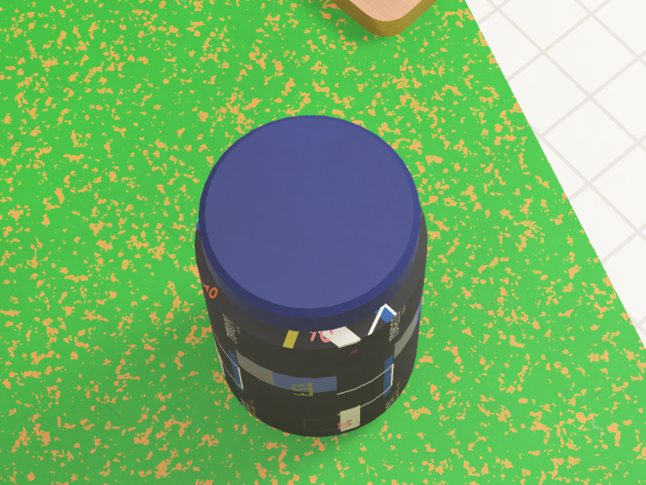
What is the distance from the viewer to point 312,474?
21.07 inches

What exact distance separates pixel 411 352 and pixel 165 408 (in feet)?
0.290

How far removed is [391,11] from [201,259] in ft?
0.543

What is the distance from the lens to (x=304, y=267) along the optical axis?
0.443 meters

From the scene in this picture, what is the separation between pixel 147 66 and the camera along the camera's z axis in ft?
1.958

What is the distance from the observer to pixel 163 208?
57.4cm

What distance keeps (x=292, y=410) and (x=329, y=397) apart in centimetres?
1.9

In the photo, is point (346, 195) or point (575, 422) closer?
point (346, 195)

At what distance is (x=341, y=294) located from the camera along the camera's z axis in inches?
17.32

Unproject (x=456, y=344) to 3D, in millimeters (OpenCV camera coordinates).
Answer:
(45, 35, 552)

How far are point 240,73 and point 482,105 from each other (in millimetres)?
89

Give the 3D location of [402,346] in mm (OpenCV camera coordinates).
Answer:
(24, 31, 493)

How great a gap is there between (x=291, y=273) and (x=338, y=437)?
11.3 centimetres

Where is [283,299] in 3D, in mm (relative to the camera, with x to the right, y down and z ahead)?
(-11, 15, 440)

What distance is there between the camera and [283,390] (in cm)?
49.3

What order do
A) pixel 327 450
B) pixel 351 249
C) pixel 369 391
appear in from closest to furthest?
1. pixel 351 249
2. pixel 369 391
3. pixel 327 450

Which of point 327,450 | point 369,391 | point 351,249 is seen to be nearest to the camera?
point 351,249

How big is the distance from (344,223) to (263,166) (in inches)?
1.12

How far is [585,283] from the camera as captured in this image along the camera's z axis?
22.05 inches

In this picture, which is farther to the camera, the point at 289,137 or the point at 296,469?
the point at 296,469

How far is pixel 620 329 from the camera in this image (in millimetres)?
553

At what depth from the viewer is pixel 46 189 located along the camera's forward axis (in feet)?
1.896
